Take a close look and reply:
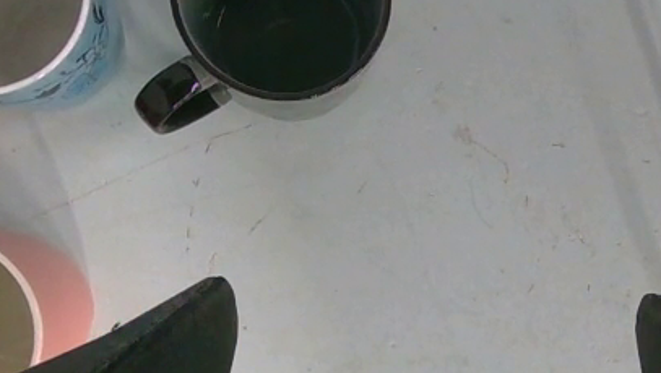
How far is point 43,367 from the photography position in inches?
4.12

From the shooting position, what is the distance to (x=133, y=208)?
1.246 feet

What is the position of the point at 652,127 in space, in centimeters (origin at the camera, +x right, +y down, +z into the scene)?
(19.0, -3.6, 39.1)

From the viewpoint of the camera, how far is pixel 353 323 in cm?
38.0

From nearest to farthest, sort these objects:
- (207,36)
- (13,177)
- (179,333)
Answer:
1. (179,333)
2. (207,36)
3. (13,177)

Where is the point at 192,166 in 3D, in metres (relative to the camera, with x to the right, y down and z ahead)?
(-0.070, -0.010, 0.382)

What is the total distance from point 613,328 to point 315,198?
187 millimetres

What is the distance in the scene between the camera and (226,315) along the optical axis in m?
0.149

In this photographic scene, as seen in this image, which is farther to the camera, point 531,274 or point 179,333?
point 531,274

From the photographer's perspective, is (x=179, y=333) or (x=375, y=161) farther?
(x=375, y=161)

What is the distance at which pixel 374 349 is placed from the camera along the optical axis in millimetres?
380

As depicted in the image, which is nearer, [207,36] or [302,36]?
[207,36]

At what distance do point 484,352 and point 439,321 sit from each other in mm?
32

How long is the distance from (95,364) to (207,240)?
27.8 centimetres

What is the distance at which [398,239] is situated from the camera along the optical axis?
38.3cm

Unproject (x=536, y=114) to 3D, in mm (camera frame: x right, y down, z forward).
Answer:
(118, -42, 389)

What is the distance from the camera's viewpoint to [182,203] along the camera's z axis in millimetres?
381

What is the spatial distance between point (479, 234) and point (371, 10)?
0.138 metres

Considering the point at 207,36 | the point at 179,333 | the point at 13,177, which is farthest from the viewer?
the point at 13,177

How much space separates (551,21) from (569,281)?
15.0cm

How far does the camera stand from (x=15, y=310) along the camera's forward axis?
14.70 inches

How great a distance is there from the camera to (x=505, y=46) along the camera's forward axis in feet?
1.282

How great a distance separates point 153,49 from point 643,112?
27.5 centimetres
